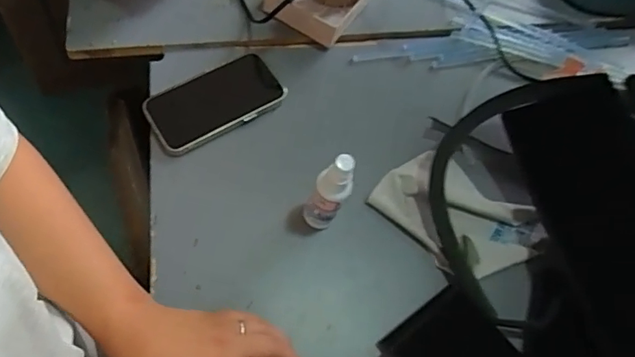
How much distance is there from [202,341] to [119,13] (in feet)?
1.335

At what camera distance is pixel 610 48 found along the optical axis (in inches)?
26.97

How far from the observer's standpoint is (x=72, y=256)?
354mm

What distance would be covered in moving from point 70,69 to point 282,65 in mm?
785

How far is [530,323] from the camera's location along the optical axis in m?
0.470

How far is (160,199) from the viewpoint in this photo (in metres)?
0.485

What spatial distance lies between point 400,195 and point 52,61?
3.179ft

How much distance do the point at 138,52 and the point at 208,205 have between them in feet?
0.704

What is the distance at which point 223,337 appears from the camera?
40.2 cm

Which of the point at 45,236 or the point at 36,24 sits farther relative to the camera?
the point at 36,24

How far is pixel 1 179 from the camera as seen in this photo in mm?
331

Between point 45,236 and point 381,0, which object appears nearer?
point 45,236

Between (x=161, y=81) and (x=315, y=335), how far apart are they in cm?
31.3

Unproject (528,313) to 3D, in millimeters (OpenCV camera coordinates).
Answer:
(176, 114, 479)

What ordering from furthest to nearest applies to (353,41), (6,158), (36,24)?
(36,24)
(353,41)
(6,158)

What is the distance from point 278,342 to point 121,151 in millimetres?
593

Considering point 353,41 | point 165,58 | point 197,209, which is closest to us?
point 197,209

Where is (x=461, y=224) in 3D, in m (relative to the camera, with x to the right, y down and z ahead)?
(0.137, 0.043, 0.530)

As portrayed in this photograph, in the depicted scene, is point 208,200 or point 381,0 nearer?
point 208,200

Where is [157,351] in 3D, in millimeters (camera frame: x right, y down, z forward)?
(-120, 129, 365)

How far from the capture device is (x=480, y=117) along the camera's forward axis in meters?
0.513

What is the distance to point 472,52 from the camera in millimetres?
633

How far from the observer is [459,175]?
21.52 inches
